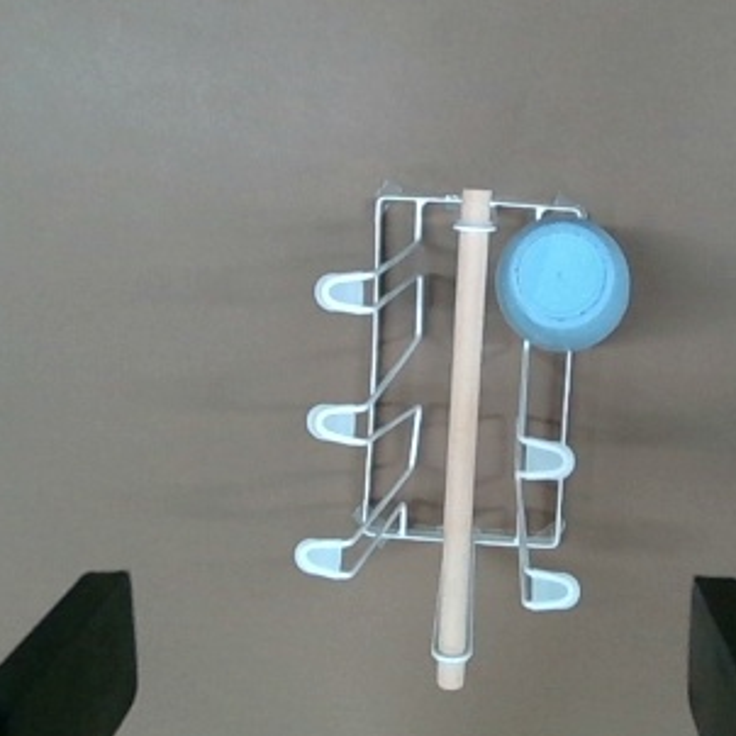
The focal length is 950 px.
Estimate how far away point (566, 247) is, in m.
0.48
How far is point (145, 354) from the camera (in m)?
0.64
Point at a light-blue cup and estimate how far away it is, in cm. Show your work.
Pixel: (564, 276)
Edges: (561, 220), (561, 349)
Span in the image = 349 - 220 = 129 px
Actual span ~ 6.8 cm
Depth = focal length * actual span / span in the image = 950 * 6.8 / 129 = 50.1 cm
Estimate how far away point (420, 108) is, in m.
0.62
